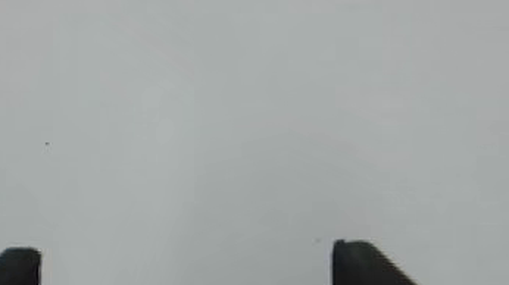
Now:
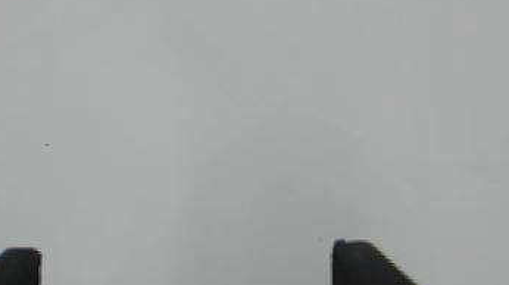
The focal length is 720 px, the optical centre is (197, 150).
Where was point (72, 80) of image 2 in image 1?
[73, 80]
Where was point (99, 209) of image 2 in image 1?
[99, 209]
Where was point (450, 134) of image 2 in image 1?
[449, 136]
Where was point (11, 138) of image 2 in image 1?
[11, 138]
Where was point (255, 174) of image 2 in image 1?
[254, 175]
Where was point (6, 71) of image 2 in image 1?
[7, 70]
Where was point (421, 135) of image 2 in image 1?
[420, 137]
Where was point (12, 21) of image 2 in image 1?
[13, 20]
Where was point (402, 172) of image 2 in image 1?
[401, 174]
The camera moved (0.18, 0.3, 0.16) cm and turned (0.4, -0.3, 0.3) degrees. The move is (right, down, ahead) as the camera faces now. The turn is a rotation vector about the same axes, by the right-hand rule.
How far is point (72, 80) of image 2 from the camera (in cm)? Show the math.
Match in image 1: (73, 80)
Lens distortion: small
Without the rotation = (73, 80) rotated by (-0.4, 0.3, -0.3) degrees = (77, 86)
Disparity in y = 86 - 80 = 6 px, too small to triangulate
Depth ≈ 43.2 cm
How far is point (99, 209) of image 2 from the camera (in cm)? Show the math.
Match in image 1: (99, 209)
Lens distortion: small
Without the rotation = (99, 209) rotated by (-0.4, 0.3, -0.3) degrees = (103, 215)
Disparity in y = 215 - 209 = 6 px, too small to triangulate
Depth ≈ 38.0 cm
